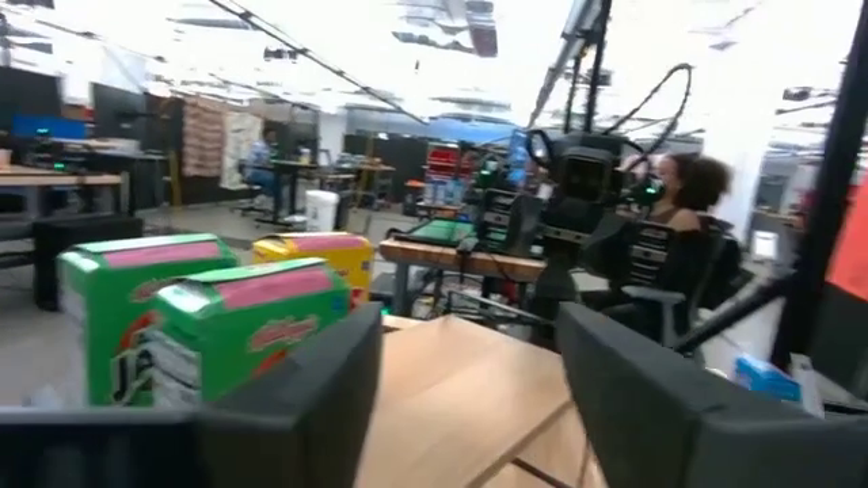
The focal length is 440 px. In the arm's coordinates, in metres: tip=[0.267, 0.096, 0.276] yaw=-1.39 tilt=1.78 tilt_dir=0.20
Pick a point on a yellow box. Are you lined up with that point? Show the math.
Yellow box: at (342, 248)
Spot straight below the gripper: below the picture
Error right in the picture ~ -0.075 m
Error up in the picture ~ 0.198 m
Picture right, in the arm's axes = (cos(yaw), sin(yaw)) = (cos(-1.39), sin(-1.39)) = (0.180, -0.984)
Picture up, in the arm's axes = (-sin(yaw), cos(yaw)) = (0.984, 0.180)
Move = error right * picture right + error up * picture up = -0.075 * (0.180, -0.984) + 0.198 * (0.984, 0.180) = (0.181, 0.109) m
New position = tip + move = (0.267, 0.096) + (0.181, 0.109) = (0.448, 0.205) m
Distance to move = sqrt(0.181**2 + 0.109**2) = 0.211 m
Lined up (within 0.02 m)? 0.211 >= 0.02, so no
